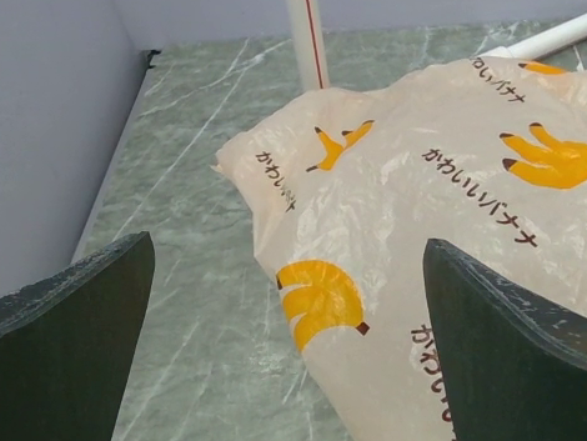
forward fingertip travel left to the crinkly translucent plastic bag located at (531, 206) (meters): 0.076
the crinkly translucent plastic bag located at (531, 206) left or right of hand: right
